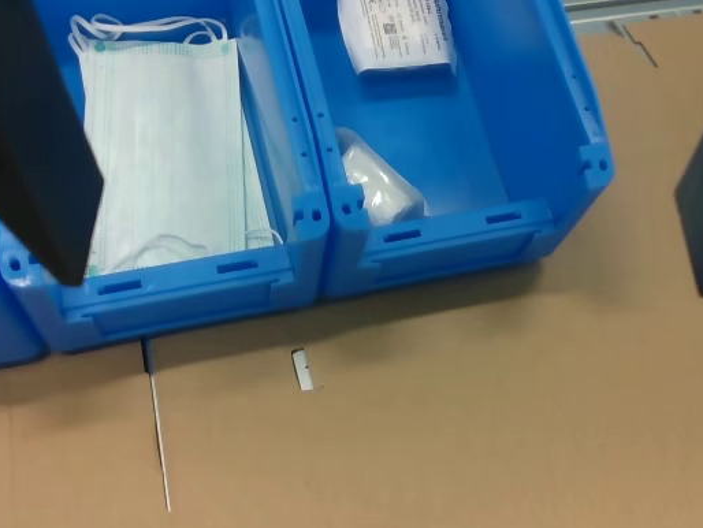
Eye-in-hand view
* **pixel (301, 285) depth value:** 17.9 inches
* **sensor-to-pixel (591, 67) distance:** 25.5 inches
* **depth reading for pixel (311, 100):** 16.7 inches
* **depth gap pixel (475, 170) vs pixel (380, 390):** 3.3 inches
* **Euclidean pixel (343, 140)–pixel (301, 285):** 3.4 inches
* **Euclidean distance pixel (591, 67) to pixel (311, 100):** 12.1 inches
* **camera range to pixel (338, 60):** 22.9 inches
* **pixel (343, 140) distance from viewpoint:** 18.8 inches
